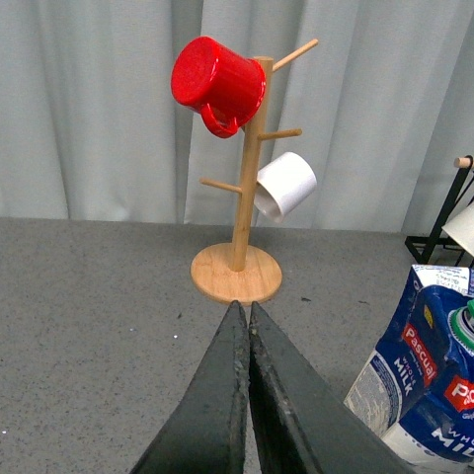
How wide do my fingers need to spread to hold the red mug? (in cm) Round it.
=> ~9 cm
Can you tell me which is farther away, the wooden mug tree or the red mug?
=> the wooden mug tree
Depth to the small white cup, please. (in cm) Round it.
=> ~49 cm
